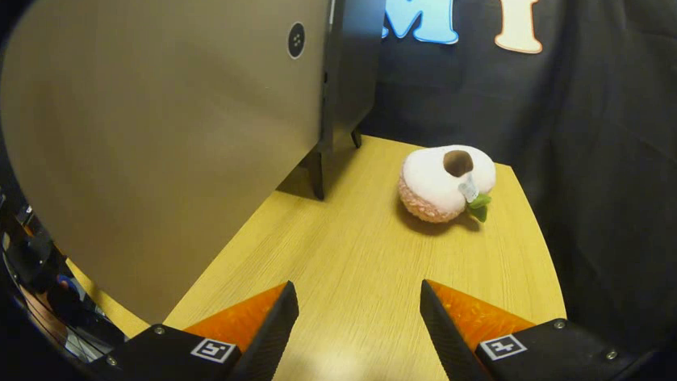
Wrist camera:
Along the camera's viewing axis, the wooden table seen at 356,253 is 14 inches out.
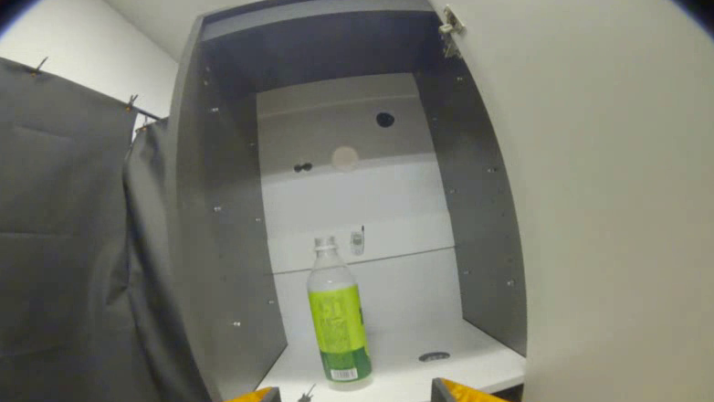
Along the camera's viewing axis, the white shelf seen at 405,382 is 12 inches out.
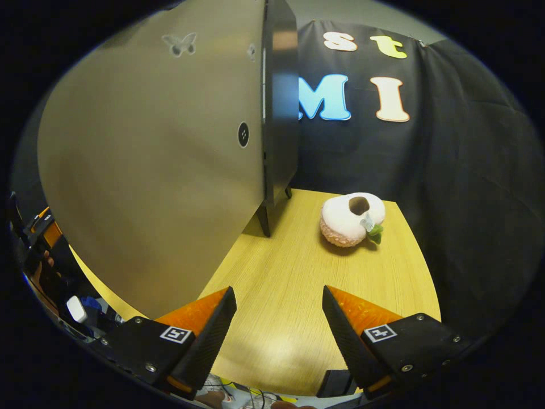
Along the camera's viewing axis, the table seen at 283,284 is 13 inches out.
